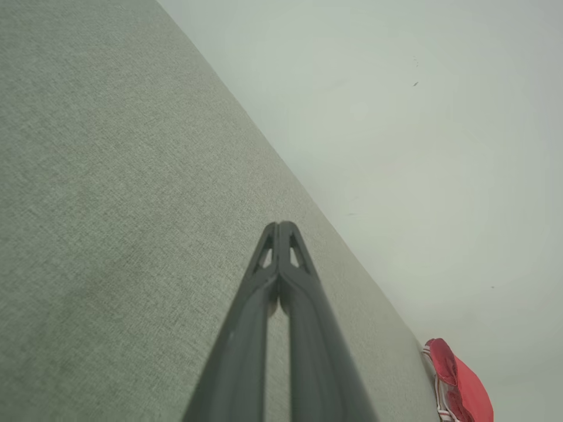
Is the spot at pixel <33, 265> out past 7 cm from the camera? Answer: yes
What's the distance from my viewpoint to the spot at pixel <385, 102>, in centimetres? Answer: 55.2 cm
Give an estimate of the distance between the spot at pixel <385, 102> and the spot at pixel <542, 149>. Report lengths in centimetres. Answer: 32.7 cm
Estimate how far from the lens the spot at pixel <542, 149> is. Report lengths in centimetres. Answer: 55.9 cm
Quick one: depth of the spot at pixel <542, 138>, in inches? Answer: 21.6 in
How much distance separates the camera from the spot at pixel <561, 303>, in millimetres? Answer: 747 mm
